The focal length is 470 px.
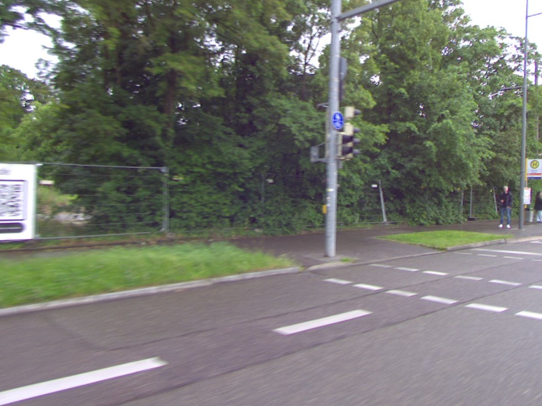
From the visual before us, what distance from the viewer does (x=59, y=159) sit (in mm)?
13508

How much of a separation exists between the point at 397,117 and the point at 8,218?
15.6 meters

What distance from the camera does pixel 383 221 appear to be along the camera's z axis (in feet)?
67.6

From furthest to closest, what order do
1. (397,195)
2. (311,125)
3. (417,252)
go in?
(397,195), (311,125), (417,252)

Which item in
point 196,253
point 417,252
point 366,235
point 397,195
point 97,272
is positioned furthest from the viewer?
point 397,195

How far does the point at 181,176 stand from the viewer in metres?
13.9

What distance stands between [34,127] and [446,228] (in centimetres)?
1510

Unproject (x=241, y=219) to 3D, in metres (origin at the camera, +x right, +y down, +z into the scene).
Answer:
(-0.96, 0.51, 15.33)

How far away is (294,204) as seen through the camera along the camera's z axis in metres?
17.1

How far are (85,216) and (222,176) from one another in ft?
13.8

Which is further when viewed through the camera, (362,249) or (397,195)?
(397,195)

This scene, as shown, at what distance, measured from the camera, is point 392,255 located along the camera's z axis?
39.4 feet

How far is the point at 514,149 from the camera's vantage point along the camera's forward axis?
85.3 feet

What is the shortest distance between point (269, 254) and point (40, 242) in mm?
5763

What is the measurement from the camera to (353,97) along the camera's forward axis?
52.9 feet

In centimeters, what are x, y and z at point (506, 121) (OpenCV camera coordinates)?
(1343, -447, 2657)

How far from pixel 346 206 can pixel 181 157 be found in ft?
31.7

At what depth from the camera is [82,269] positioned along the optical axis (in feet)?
25.2

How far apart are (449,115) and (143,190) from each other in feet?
42.6

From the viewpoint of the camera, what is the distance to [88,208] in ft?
46.5

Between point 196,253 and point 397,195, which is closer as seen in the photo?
point 196,253

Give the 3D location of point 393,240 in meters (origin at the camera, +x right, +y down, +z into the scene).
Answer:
(3.86, 1.14, 14.85)

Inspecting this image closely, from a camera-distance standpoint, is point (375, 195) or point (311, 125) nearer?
point (311, 125)
